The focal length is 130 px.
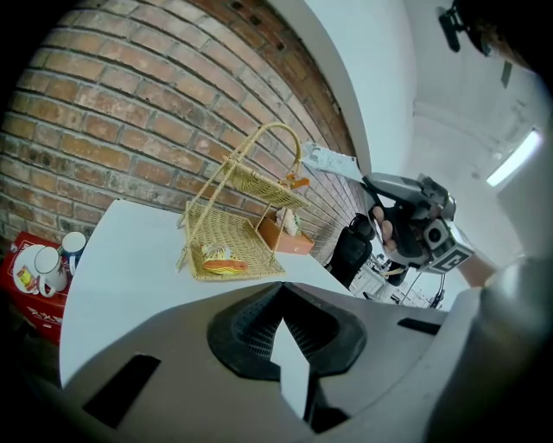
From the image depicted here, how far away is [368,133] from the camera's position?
50.0cm

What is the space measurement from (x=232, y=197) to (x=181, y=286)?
326mm

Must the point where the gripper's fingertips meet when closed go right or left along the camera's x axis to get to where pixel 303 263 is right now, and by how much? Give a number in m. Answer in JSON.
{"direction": "right", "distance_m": 0.101}

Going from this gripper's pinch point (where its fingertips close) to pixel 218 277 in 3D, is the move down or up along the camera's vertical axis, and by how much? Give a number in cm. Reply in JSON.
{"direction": "down", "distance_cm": 3.7}

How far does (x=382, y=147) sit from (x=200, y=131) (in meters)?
1.053

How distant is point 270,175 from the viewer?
1.608ft

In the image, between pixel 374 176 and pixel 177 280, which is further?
pixel 177 280

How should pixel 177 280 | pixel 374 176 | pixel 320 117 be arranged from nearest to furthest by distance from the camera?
pixel 374 176 < pixel 177 280 < pixel 320 117

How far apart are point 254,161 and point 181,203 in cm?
27.2

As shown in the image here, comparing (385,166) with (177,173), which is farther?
(385,166)

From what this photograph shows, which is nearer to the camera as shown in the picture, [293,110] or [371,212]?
[371,212]

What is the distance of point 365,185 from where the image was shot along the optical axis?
0.476 feet

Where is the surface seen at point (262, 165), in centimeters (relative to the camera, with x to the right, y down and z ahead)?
(-6.0, -19.3, 44.5)

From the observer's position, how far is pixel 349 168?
172 millimetres

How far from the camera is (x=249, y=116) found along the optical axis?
32.4cm

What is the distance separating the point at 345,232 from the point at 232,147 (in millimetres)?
1108

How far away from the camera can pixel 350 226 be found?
103.2 centimetres

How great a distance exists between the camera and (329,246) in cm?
148.8

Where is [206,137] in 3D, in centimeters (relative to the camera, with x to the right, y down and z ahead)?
(-19.4, -22.3, 29.2)

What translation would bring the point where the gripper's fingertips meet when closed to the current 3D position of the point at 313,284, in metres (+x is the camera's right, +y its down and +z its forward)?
(0.114, 0.178, 0.320)

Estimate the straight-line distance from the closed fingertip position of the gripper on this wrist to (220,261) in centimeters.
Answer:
14.0

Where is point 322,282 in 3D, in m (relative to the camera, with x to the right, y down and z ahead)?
(0.175, 0.253, 0.479)

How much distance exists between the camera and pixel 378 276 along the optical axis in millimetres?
1377

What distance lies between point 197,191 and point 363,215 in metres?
1.106

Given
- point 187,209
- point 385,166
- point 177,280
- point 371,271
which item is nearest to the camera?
point 177,280

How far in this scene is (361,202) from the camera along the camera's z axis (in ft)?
4.676

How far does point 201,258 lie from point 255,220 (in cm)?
34.3
